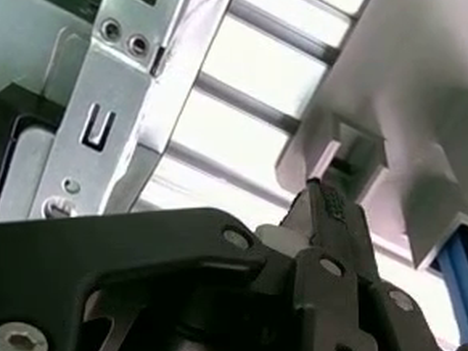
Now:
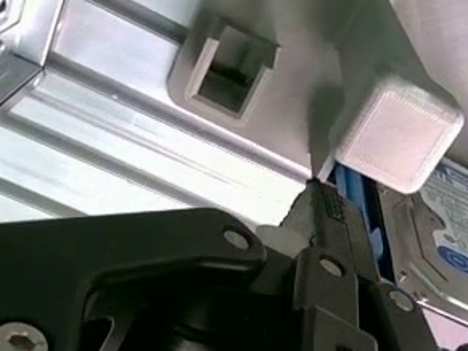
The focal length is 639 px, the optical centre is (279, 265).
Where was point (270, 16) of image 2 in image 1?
[378, 113]
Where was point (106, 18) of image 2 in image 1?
[224, 111]
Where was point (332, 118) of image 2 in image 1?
[435, 206]
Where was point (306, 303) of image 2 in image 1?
on the gripper
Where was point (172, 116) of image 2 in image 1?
[277, 198]
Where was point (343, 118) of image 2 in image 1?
out of view
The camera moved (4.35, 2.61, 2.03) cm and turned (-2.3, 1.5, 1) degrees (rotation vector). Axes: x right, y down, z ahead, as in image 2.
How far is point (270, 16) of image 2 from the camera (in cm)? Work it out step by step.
Match in image 1: (378, 113)
Lens distortion: small
Without the rotation = (378, 113) rotated by (2.3, -1.5, -1) degrees = (359, 85)
Disparity in x = 359 − 270 = 89 px
Pixels from centre = 359 − 279 = 80 px
Depth = (focal length × move right − pixels from centre × move ahead) ÷ disparity = (639 × 4.35 − 80 × 2.03) ÷ 89 = (2779.65 − 162.4) ÷ 89 = 2617.25 ÷ 89 = 29.4 cm
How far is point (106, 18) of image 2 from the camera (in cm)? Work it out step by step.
Match in image 1: (224, 111)
Lens distortion: small
Without the rotation = (224, 111) rotated by (2.3, -1.5, -1) degrees = (203, 84)
Disparity in x = 203 − 106 = 97 px
Pixels from centre = 203 − 279 = -76 px
Depth = (focal length × move right − pixels from centre × move ahead) ÷ disparity = (639 × 4.35 − (-76) × 2.03) ÷ 97 = (2779.65 − (-154.28)) ÷ 97 = 2933.93 ÷ 97 = 30.2 cm
